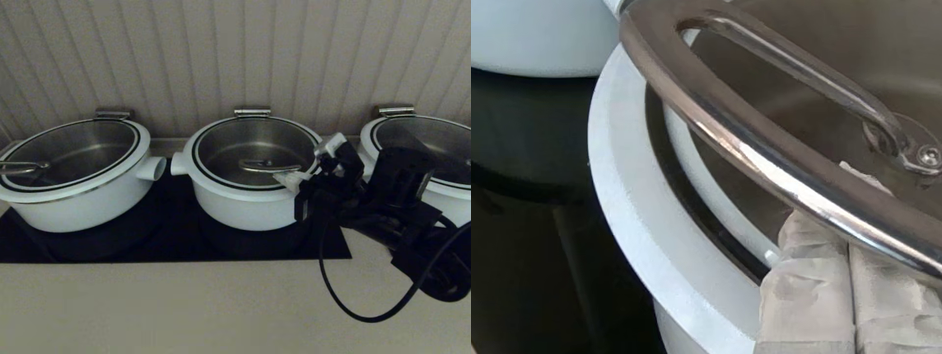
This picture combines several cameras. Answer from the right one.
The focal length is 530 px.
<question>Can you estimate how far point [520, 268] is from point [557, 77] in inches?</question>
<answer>Point [557, 77] and point [520, 268] are 7.6 inches apart.</answer>
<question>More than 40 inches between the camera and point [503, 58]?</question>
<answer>no</answer>
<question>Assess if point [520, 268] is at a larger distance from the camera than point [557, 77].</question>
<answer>no</answer>
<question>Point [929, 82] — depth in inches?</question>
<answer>The distance from the camera to point [929, 82] is 13.2 inches.</answer>
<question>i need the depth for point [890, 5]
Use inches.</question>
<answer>By my estimate, point [890, 5] is 13.0 inches from the camera.</answer>
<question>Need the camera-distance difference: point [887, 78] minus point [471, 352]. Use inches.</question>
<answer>Point [887, 78] sits deeper in the scene than point [471, 352], by 2.7 inches.</answer>
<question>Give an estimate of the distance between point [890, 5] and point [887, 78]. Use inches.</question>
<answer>The real-world distance between point [890, 5] and point [887, 78] is approximately 1.8 inches.</answer>
